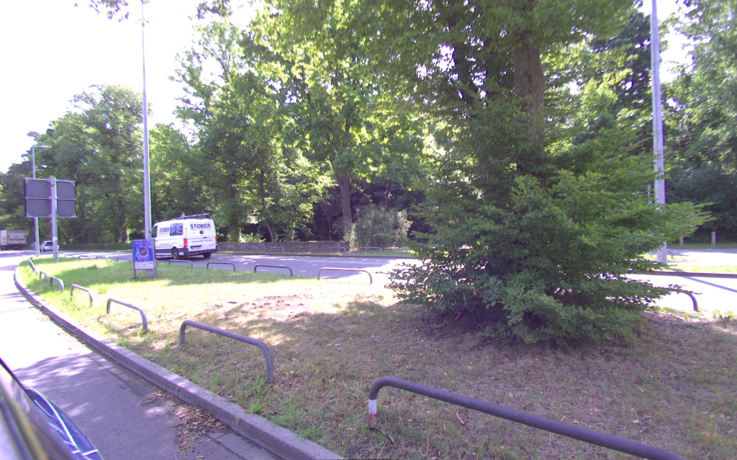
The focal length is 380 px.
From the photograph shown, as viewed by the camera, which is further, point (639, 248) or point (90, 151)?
point (90, 151)

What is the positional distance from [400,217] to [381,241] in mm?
2053

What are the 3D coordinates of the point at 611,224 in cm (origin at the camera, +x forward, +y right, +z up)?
(372, 241, 4)

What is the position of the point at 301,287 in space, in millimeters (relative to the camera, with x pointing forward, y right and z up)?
(8712, -1382, -1299)

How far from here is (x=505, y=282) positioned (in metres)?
3.90

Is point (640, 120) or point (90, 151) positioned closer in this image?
point (640, 120)

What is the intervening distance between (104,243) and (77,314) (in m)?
60.7

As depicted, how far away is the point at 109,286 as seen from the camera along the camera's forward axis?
32.2ft

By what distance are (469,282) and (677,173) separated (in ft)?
7.87

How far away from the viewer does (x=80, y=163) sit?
52.9 metres

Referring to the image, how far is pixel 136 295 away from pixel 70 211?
787 inches

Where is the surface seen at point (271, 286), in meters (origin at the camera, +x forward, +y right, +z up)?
(9.34, -2.22, -1.36)

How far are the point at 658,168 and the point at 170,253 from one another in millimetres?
22990

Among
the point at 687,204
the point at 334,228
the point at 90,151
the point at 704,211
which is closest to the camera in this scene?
the point at 704,211

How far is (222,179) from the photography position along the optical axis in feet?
116

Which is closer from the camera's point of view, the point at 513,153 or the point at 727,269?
the point at 513,153

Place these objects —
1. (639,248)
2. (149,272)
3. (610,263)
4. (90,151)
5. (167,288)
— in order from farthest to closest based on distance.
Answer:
(90,151), (149,272), (167,288), (610,263), (639,248)

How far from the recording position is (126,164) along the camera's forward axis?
5152 centimetres

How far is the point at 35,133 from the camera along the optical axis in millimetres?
70971

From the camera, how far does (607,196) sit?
11.8 ft

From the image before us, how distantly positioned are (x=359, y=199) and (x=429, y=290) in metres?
37.8

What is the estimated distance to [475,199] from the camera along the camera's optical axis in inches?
179

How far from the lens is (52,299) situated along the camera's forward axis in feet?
28.0
